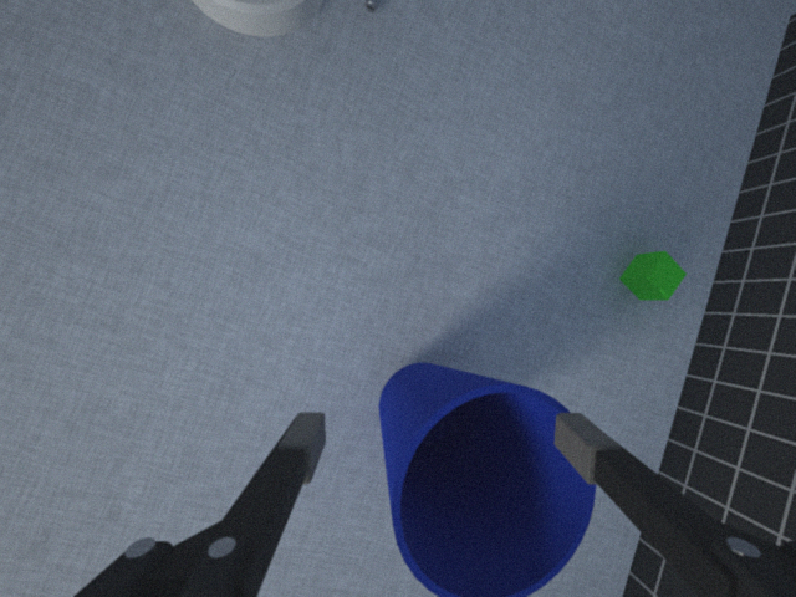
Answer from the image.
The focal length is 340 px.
Along the line the hand is pointing, how far ahead of the fingertips does the cup lie? Use a full sentence.
Along the tool axis, the cup sits beyond the tool tip by 2.0in.
Move the end effector until it points at the cup — how far in each direction, sideways and vertical? Use a full sentence.
Lining the jaws up with the cup requires a translation of 1.1in to the right and 2.3in down.
how far from the spot at pixel [607, 531] are the gripper tips right now
Use a full sentence.
Measured at the fingertips, my distance to the spot at pixel [607, 531] is 9.5in.
2.1in forward along the gripper axis — would that still leave it short of the cube? (Y/N)
Y
